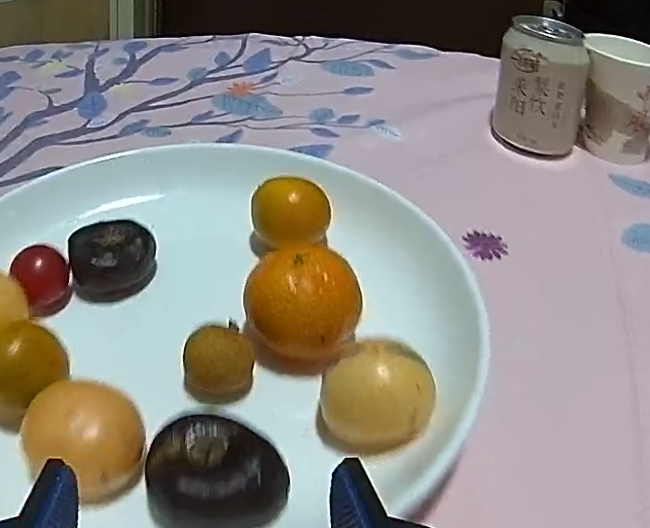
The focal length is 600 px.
Q1. I need the actual distance from the can located at (x=539, y=88) to point (x=424, y=88), not the on-screen one.
A1. approximately 12.4 cm

Q2. Compared with the can located at (x=539, y=88), is point (x=424, y=88) farther from the camera?
A2. yes

Q3. Depth reading at point (x=501, y=469)?
A3. approximately 21.3 cm

